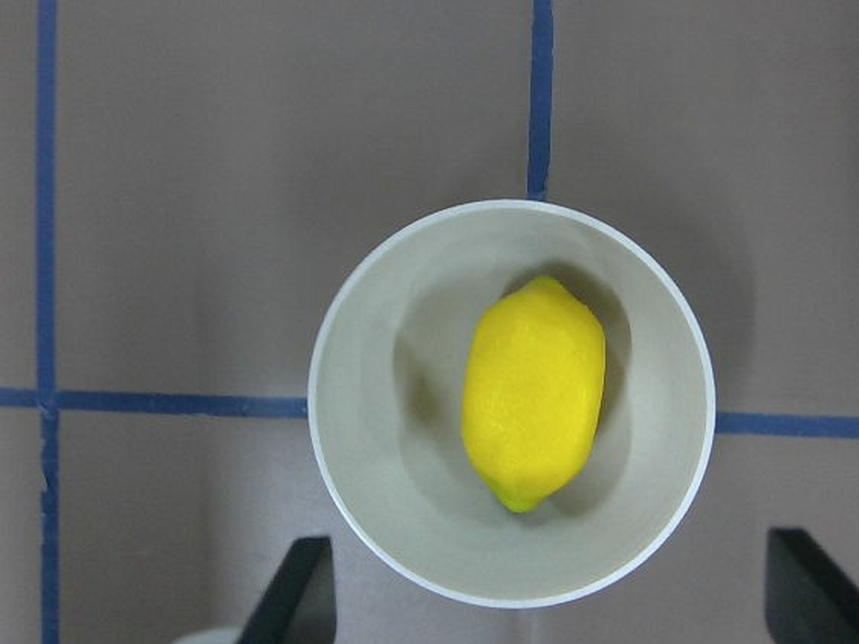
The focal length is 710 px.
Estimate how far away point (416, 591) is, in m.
0.34
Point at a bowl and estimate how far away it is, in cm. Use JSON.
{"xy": [399, 325], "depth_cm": 30.8}
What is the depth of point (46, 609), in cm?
35.7
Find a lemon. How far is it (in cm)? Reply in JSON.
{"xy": [535, 375], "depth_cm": 27.1}
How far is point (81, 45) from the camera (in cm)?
34.7
